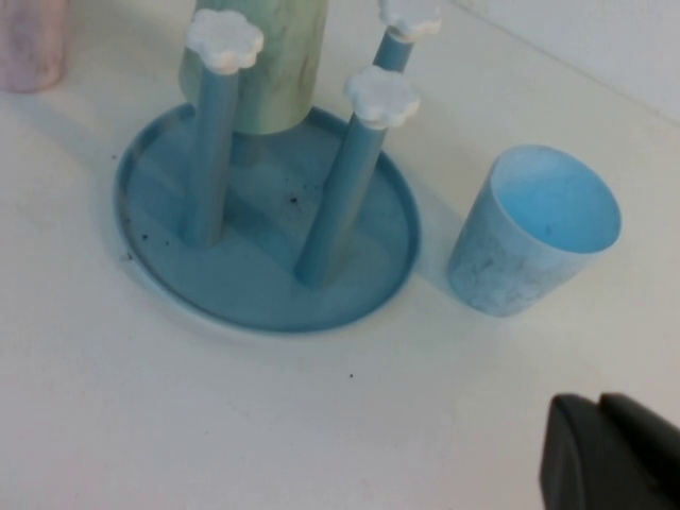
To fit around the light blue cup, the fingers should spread 0.068 m.
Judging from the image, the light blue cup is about 0.102 m long.
